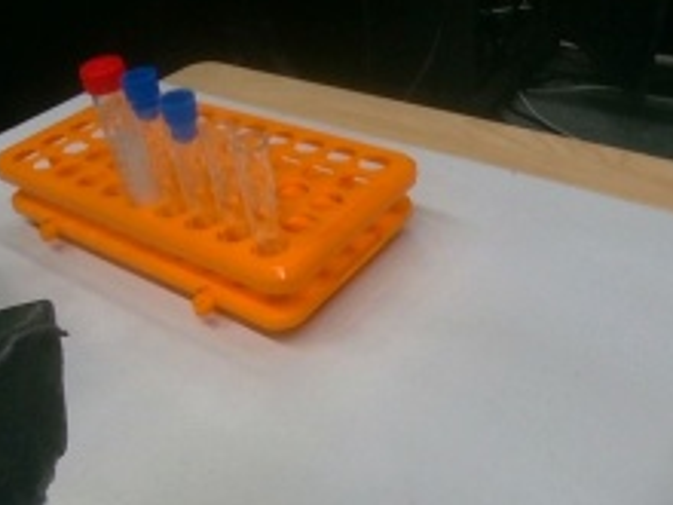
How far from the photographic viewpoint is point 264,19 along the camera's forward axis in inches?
64.51

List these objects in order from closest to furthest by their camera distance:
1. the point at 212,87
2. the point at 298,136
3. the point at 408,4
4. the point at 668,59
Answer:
1. the point at 298,136
2. the point at 212,87
3. the point at 408,4
4. the point at 668,59

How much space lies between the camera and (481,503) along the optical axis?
0.25m

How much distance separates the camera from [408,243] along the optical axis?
38.4 centimetres

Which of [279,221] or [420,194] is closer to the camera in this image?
[279,221]

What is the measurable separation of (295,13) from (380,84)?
0.866 feet

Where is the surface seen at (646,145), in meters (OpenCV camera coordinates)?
(0.779, -0.267, 1.706)

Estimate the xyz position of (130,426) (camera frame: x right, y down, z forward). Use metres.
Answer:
(-0.092, 0.078, 0.290)

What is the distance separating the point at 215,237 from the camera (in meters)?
0.32

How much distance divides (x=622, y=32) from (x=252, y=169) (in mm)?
1653

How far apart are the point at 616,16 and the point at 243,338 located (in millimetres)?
1688

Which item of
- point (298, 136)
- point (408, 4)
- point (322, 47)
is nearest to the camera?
point (298, 136)

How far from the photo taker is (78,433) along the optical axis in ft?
0.95

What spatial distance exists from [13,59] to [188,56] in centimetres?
50.3

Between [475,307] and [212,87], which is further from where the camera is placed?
[212,87]

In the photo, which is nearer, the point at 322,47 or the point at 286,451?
the point at 286,451

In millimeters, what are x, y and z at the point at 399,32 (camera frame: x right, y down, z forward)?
(143, -507, 1569)

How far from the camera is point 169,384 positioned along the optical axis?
12.21 inches

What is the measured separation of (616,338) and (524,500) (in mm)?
103

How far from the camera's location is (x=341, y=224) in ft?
1.07

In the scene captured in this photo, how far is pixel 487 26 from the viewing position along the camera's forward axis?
1.71 m

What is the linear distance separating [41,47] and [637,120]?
4.811 feet

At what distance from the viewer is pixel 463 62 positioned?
64.70 inches
